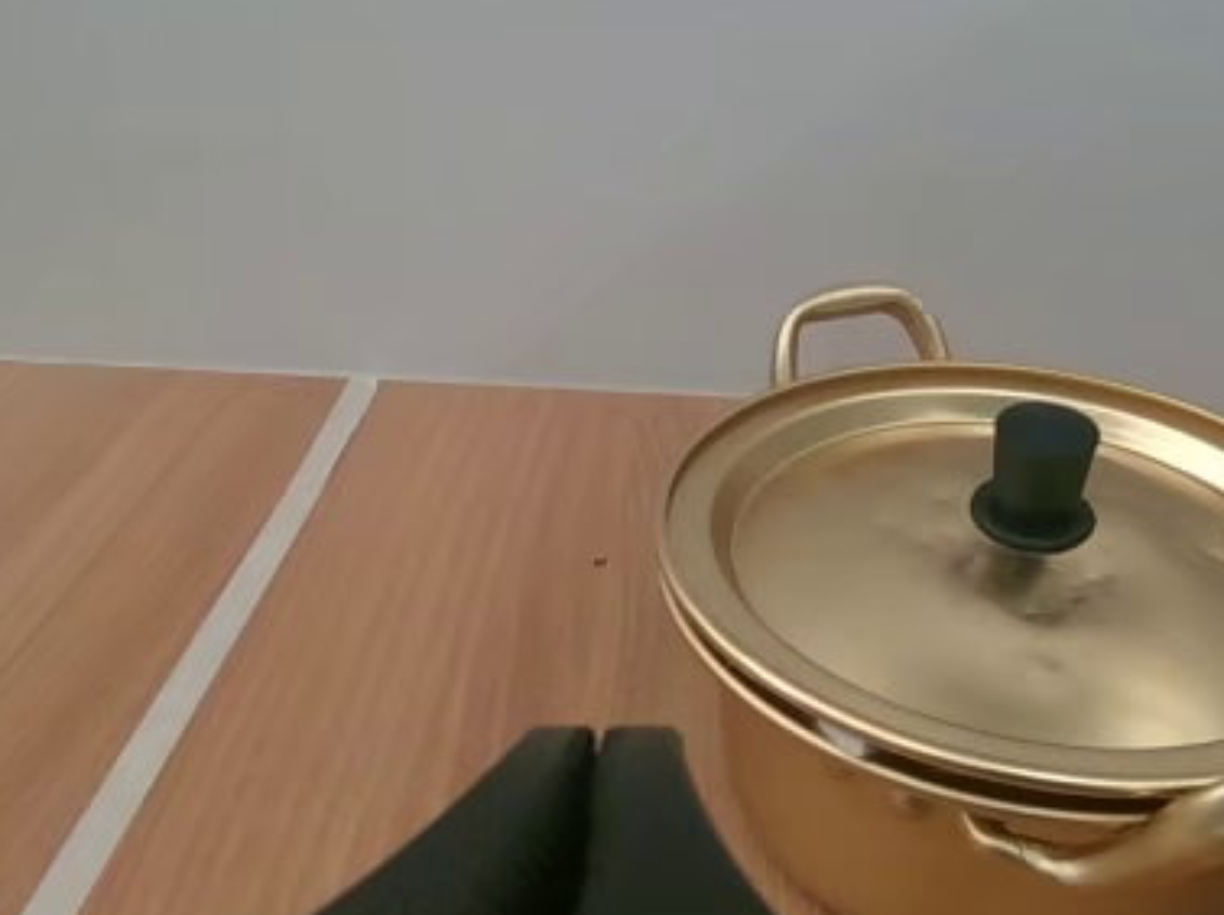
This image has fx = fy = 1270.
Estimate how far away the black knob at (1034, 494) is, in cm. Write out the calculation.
Real span ≈ 3.3 cm
Edge pixels: (1032, 553), (1038, 404)
Apparent span = √((1038 - 1032)² + (553 - 404)²) = 149 px
Depth = focal length × real span / apparent span = 1270 × 3.3 / 149 = 28.1 cm
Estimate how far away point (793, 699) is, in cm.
23.8
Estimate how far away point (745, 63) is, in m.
0.433
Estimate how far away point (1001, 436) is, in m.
0.278
